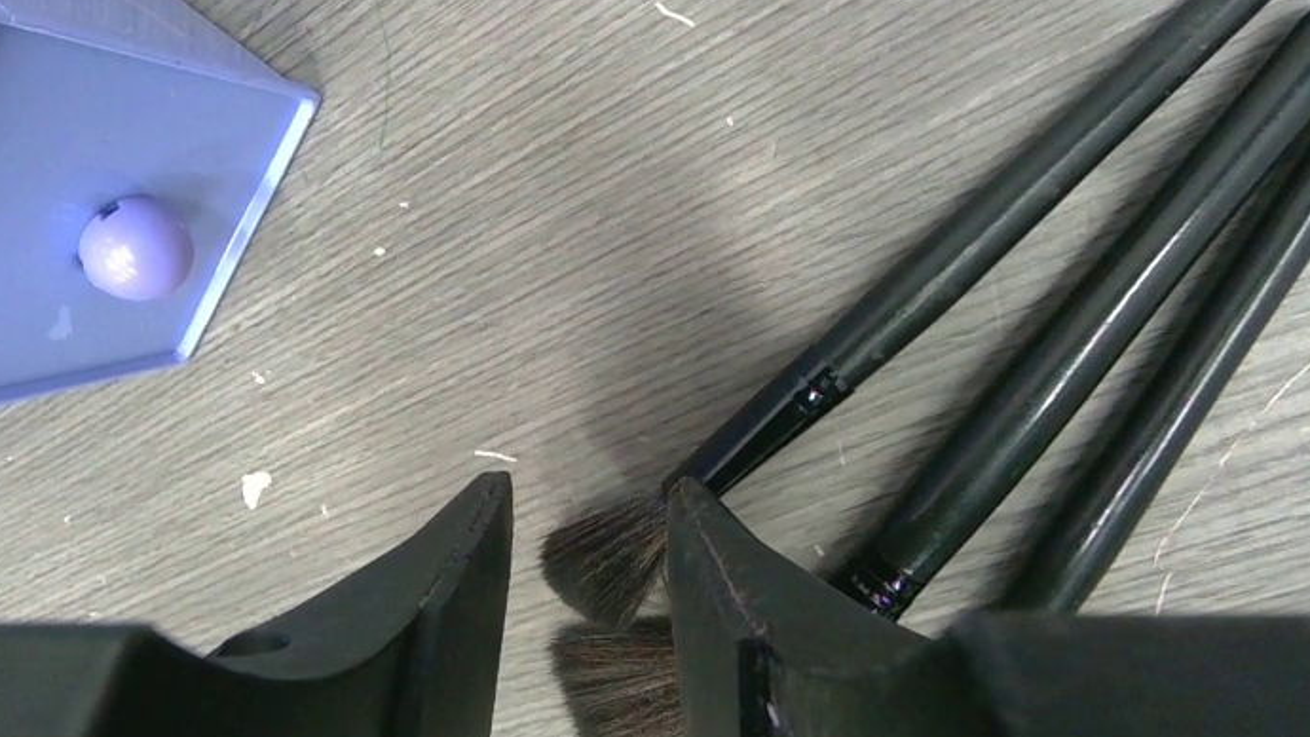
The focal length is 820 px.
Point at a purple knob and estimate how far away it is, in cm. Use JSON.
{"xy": [133, 242], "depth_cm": 14.5}
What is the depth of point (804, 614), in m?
0.083
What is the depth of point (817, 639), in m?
0.075
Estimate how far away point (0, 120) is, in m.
0.117
